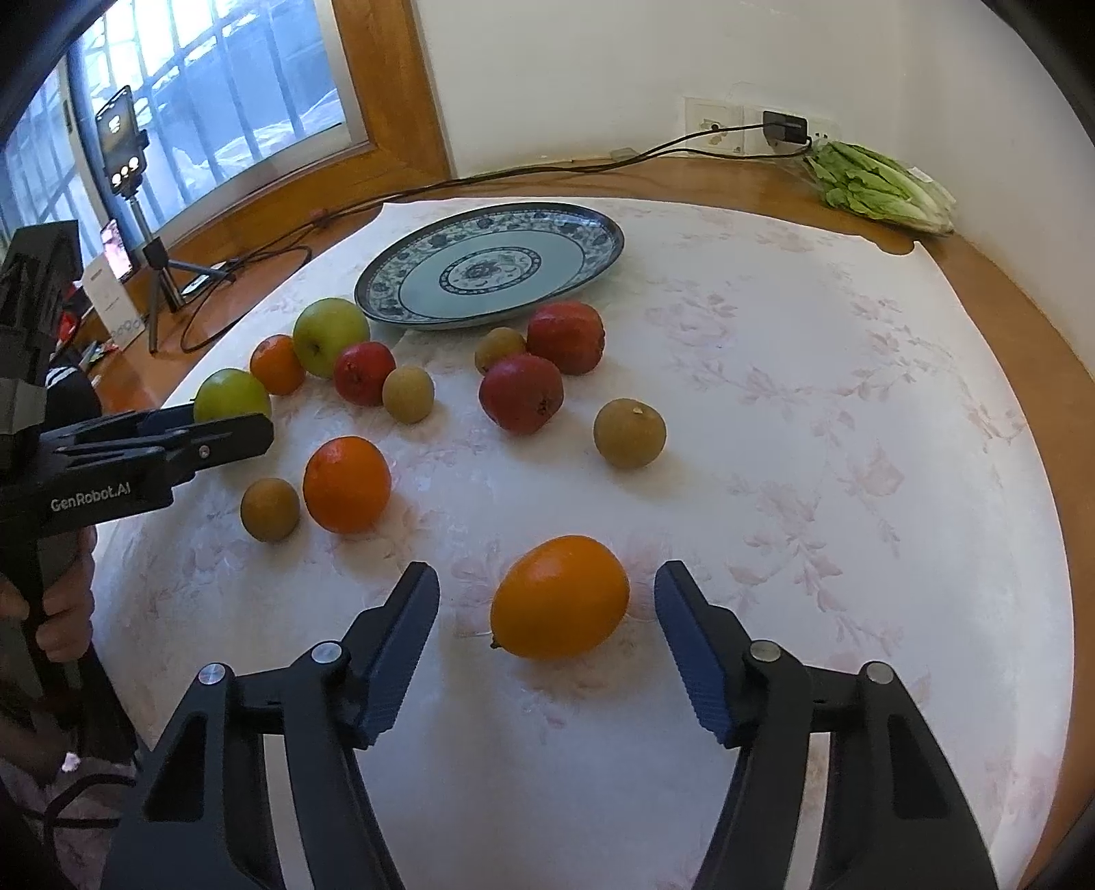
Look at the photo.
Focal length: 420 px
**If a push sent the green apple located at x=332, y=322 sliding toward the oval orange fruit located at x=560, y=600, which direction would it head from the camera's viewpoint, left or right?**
right

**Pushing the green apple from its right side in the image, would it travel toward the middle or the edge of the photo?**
the edge

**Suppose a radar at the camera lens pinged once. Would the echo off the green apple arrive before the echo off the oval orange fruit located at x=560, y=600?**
no

